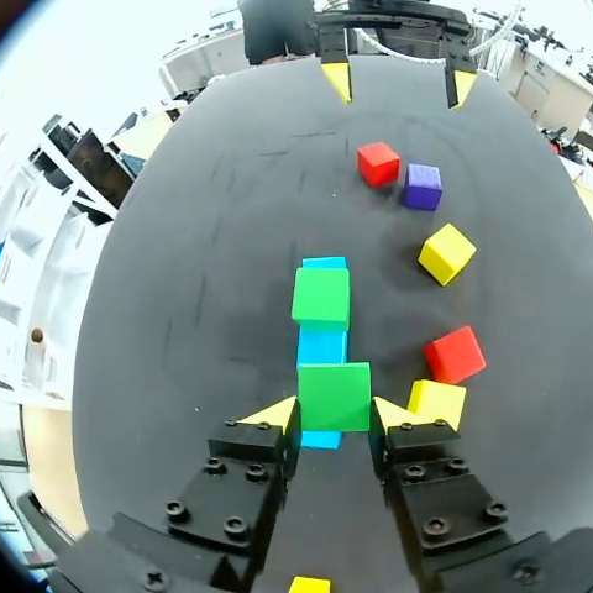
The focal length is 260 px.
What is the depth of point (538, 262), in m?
0.197
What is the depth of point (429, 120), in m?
0.276
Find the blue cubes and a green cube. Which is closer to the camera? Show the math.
Blue cubes: pixel (323, 347), depth ≈ 16.1 cm
Green cube: pixel (335, 393), depth ≈ 10.9 cm
Depths: 10.9 < 16.1
Answer: green cube
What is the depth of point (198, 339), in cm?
20.2
